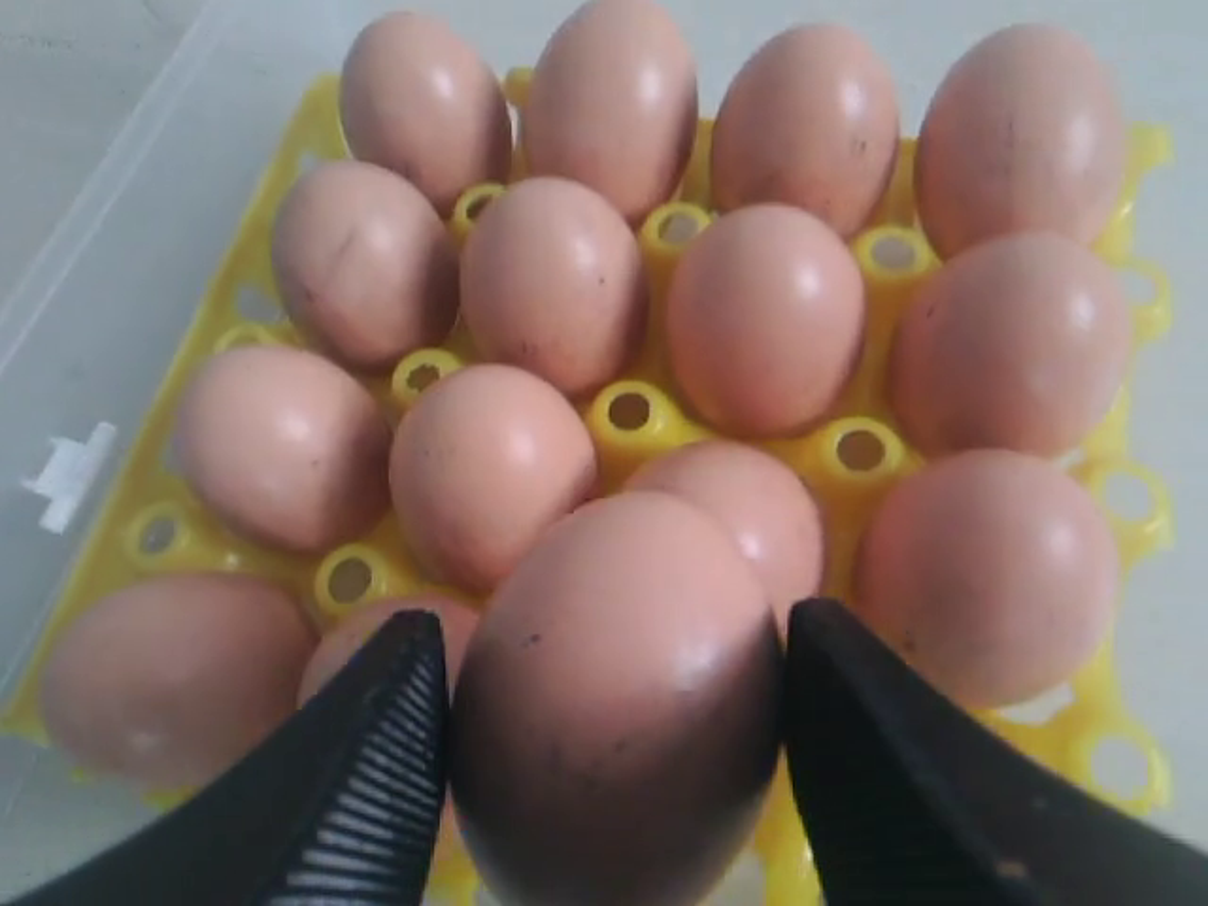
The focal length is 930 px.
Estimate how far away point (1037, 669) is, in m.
0.150
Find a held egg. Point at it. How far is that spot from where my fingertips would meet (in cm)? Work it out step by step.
Where the fingertips would meet: pixel (613, 677), depth ≈ 12.0 cm
Held egg: pixel (614, 701), depth ≈ 9.8 cm
Ahead = object depth - fingertip depth = 9.8 - 12.0 = -2.2 cm
Right of the fingertips ≈ 0.0 cm
Down from the fingertips ≈ -0.4 cm
Total distance = √(ahead² + right² + down²) = √((-2.2)² + 0.0² + (-0.4)²) = 2.2 cm
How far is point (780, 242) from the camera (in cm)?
17.8
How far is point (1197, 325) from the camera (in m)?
0.234
